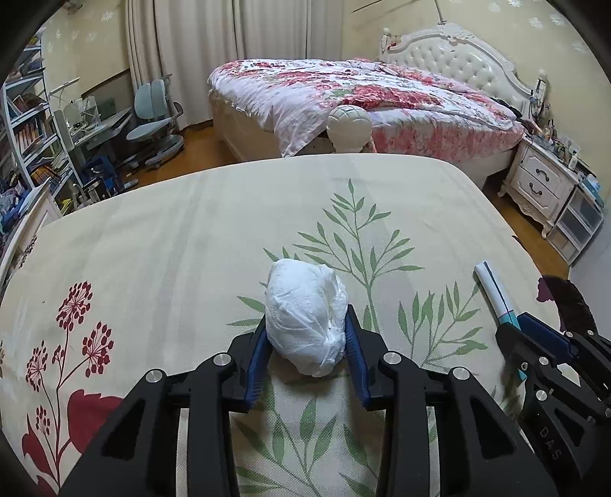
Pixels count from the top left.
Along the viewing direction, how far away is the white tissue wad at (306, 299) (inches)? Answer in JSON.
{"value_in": 3.6}
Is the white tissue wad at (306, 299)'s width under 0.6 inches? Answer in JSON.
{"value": false}
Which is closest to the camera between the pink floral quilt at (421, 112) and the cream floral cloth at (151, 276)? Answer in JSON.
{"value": "cream floral cloth"}
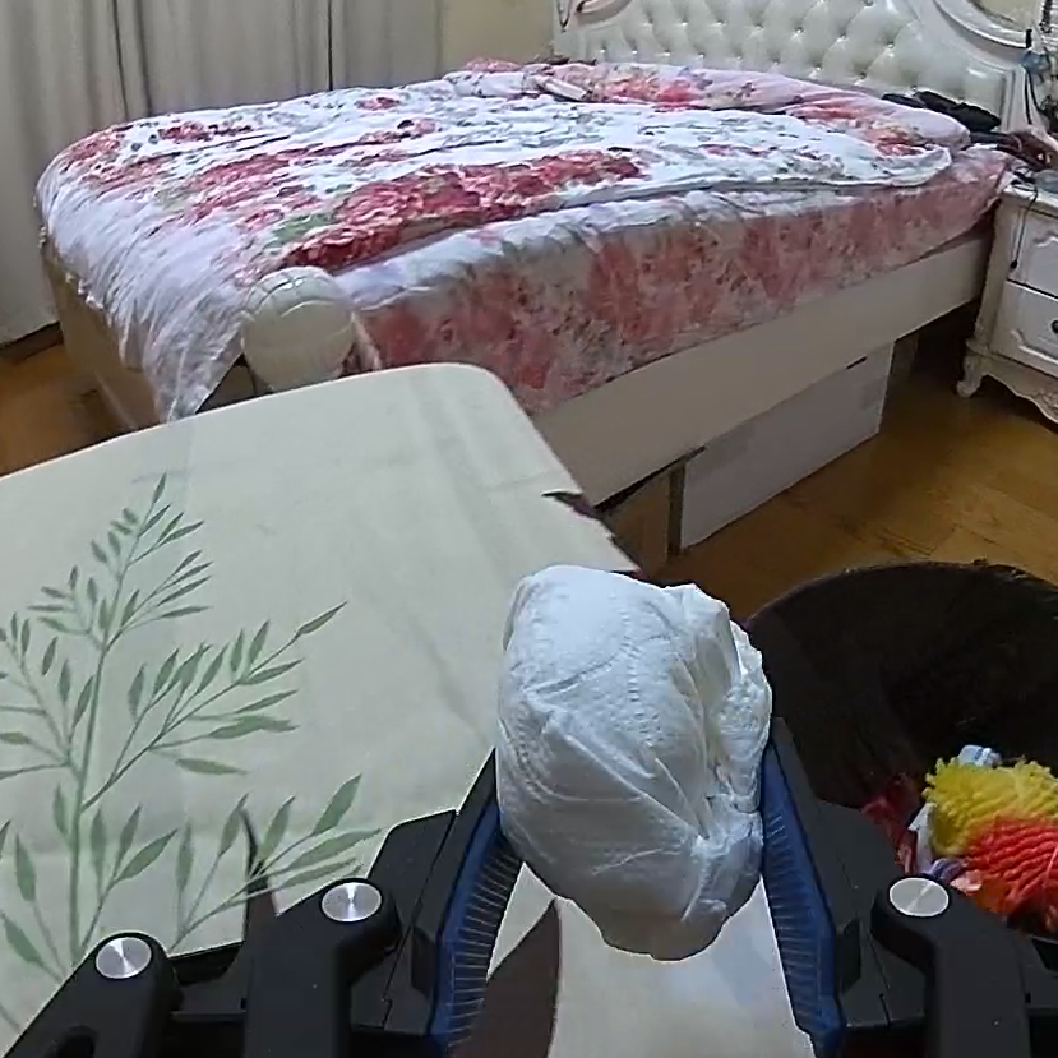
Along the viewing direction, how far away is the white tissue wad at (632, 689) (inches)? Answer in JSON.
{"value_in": 3.7}
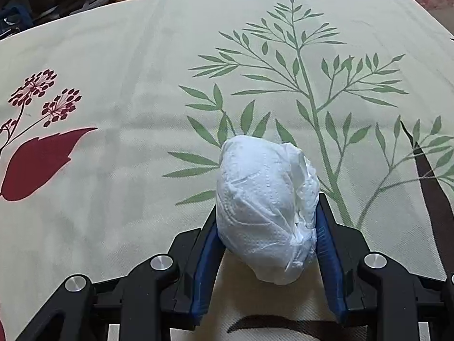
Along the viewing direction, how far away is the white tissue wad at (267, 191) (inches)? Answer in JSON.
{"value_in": 3.7}
